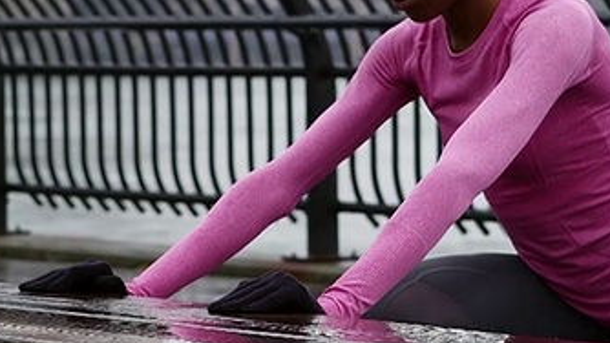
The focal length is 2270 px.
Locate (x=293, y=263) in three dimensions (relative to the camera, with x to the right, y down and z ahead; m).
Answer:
(-0.04, 0.32, 7.94)

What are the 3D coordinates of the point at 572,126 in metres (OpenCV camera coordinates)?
(0.37, -0.06, 3.18)

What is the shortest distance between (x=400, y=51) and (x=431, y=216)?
0.42m

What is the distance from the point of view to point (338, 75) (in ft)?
25.9

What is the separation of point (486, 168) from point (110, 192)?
20.3 ft

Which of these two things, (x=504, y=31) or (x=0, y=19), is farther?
(x=0, y=19)

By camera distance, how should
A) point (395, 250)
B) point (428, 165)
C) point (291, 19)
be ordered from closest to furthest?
point (395, 250) < point (291, 19) < point (428, 165)

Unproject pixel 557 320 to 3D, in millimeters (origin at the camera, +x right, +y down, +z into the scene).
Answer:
(366, 215, 3296)

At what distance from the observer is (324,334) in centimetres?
248

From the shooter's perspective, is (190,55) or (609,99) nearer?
(609,99)

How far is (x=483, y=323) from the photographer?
126 inches

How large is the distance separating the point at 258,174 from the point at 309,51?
177 inches

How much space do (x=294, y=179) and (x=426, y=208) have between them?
19.0 inches

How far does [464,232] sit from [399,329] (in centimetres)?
569

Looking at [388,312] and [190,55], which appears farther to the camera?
[190,55]

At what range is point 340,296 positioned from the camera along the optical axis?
2975mm

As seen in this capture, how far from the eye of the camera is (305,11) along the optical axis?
7.89 metres

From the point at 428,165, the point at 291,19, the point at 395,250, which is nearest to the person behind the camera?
the point at 395,250

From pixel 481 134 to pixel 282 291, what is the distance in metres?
0.39

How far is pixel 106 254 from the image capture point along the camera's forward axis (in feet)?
28.3

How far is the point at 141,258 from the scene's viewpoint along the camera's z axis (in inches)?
334

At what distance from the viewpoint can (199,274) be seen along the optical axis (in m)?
3.41

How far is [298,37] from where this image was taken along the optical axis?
314 inches
